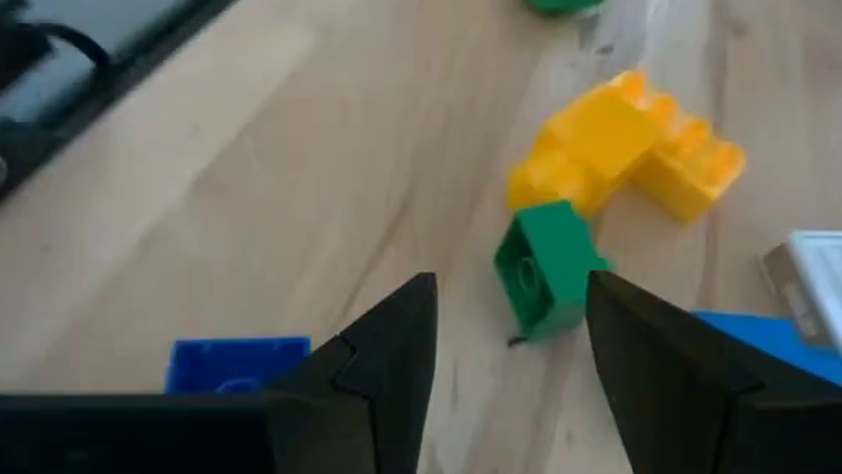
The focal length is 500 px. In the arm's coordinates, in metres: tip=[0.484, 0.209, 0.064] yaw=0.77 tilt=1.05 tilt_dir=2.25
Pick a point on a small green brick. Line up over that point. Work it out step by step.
Small green brick: pixel (545, 272)
Spot straight below the gripper: (468, 375)
Gap right in the picture ≈ 0.017 m
Gap up in the picture ≈ 0.019 m
Picture right, in the arm's axes = (cos(yaw), sin(yaw)) = (cos(0.77), sin(0.77)) = (0.718, 0.696)
Picture up, in the arm's axes = (-sin(yaw), cos(yaw)) = (-0.696, 0.718)
Move = gap right * picture right + gap up * picture up = 0.017 * (0.718, 0.696) + 0.019 * (-0.696, 0.718) = (-0.001, 0.025) m
Goal = tip + move = (0.484, 0.209) + (-0.001, 0.025) = (0.483, 0.234) m
Distance to move = sqrt((-0.001)^2 + 0.025^2) = 0.025 m
Lined up already (within 0.02 m)? 0.025 >= 0.02, so no
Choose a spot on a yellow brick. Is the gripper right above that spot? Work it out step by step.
Yellow brick: pixel (626, 148)
Spot straight below the gripper: (468, 375)
Gap right in the picture ≈ 0.051 m
Gap up in the picture ≈ 0.071 m
Picture right, in the arm's axes = (cos(yaw), sin(yaw)) = (cos(0.77), sin(0.77)) = (0.718, 0.696)
Picture up, in the arm's axes = (-sin(yaw), cos(yaw)) = (-0.696, 0.718)
Move = gap right * picture right + gap up * picture up = 0.051 * (0.718, 0.696) + 0.071 * (-0.696, 0.718) = (-0.013, 0.086) m
Goal = tip + move = (0.484, 0.209) + (-0.013, 0.086) = (0.471, 0.295) m
Distance to move = sqrt((-0.013)^2 + 0.086^2) = 0.087 m
Lined up (within 0.02 m)? 0.087 >= 0.02, so no
